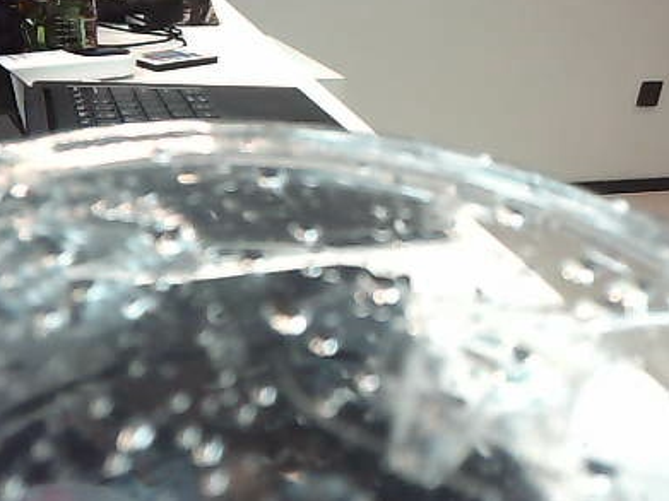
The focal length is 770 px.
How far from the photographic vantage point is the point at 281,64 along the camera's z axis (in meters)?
0.811

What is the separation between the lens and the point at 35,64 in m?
0.628

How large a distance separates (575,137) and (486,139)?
0.372 meters

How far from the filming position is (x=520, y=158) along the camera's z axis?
8.800 feet

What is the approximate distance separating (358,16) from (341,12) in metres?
0.054

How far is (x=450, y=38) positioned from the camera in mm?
2352

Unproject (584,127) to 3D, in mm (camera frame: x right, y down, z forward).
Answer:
(880, -434, 2720)

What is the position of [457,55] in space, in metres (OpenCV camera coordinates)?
(0.379, -0.599, 2.390)

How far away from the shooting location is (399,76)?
2.352 metres

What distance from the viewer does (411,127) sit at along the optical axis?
8.053 feet

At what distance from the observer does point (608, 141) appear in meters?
2.790

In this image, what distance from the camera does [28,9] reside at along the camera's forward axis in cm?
67.4

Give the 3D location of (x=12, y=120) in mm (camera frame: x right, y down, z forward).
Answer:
(-229, -93, 568)

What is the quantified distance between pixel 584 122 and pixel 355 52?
3.076ft

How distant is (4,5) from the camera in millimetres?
653
